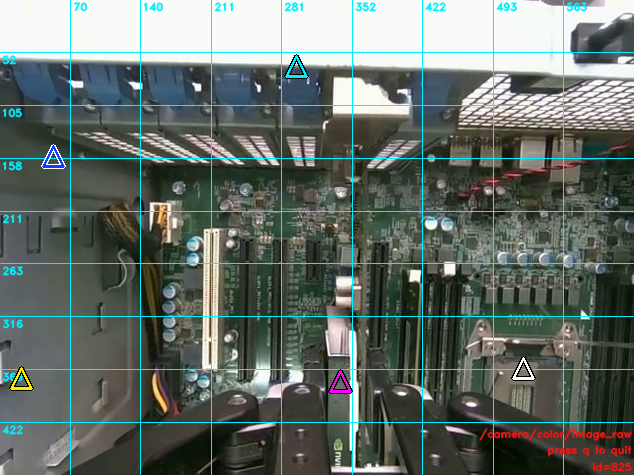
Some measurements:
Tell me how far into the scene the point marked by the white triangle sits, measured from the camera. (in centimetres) 24.7 centimeters
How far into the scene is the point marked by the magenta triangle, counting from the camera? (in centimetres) 13.1 centimeters
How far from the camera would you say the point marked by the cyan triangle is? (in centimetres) 9.3 centimeters
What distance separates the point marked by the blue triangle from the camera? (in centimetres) 15.2 centimeters
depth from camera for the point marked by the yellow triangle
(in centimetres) 13.9 centimeters
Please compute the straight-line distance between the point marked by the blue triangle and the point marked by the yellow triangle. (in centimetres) 8.4 centimeters
